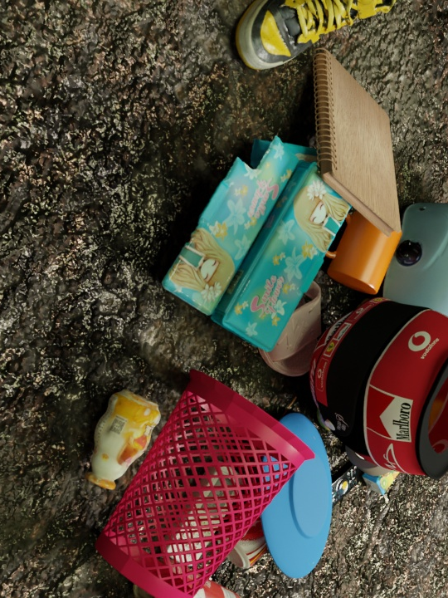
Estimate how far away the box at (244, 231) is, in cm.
90.9
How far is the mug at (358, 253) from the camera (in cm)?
108.5
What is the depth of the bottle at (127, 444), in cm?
87.0
